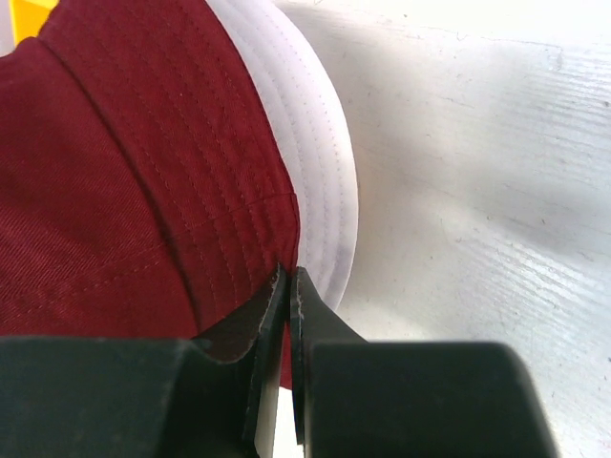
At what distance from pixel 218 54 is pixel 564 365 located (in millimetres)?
218

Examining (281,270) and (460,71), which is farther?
(460,71)

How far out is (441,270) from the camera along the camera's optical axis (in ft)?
0.716

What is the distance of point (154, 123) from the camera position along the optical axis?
145mm

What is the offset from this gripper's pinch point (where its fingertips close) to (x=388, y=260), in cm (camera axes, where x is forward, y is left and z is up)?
(9.2, -5.9, 0.0)

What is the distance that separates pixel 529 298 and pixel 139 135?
0.646 ft

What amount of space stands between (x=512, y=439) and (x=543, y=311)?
19.1cm

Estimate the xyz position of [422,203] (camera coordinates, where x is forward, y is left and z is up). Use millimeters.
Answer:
(217, -68, 18)

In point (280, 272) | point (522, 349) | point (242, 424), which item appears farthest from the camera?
point (522, 349)

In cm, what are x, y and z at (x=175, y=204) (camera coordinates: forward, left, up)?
(14.5, 5.1, 1.2)

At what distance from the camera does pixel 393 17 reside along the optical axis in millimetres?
204

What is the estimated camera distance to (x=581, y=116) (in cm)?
15.9

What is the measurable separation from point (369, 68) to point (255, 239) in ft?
0.435

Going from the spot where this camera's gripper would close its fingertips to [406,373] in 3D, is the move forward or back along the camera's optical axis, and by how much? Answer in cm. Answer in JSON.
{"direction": "back", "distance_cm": 11.8}

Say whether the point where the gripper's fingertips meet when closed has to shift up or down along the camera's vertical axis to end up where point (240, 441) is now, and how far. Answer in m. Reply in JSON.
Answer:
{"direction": "down", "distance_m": 0.017}

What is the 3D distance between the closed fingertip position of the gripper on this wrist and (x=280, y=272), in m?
0.017

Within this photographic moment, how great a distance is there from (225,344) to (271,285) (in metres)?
0.047

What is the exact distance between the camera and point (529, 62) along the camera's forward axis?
168 mm

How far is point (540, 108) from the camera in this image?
168mm

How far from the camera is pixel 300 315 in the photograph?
0.094 meters

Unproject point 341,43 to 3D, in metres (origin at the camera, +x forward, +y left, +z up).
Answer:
(0.229, -0.022, 0.118)

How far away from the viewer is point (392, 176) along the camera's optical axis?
0.744 feet

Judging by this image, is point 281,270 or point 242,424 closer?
point 242,424

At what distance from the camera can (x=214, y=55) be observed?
15.0cm

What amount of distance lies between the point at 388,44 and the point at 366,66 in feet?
0.058

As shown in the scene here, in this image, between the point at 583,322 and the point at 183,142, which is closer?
the point at 183,142

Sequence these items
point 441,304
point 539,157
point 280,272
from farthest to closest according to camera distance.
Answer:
point 441,304, point 539,157, point 280,272
